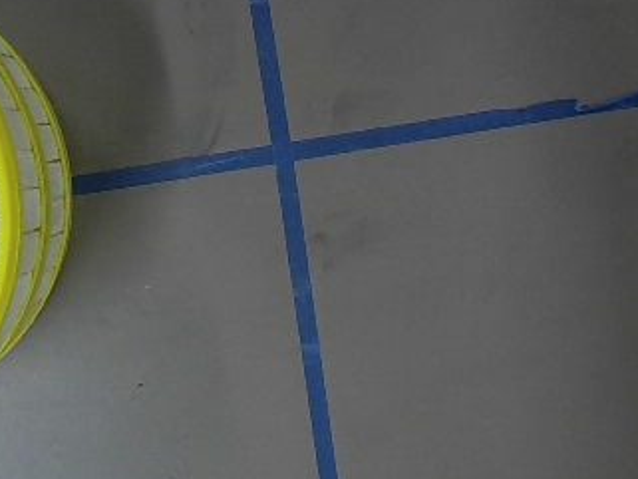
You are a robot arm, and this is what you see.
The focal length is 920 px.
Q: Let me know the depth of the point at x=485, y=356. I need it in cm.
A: About 49.5 cm.
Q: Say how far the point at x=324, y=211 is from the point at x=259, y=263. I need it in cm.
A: About 4.3 cm.
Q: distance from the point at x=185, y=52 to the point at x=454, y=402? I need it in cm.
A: About 23.1 cm.
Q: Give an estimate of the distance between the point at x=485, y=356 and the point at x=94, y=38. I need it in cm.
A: About 26.2 cm.
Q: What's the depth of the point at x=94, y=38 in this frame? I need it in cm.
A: About 45.8 cm.
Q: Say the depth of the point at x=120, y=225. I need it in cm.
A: About 46.9 cm.
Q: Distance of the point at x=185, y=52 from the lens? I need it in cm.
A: About 46.3 cm.
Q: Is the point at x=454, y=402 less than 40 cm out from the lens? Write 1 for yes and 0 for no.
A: 0
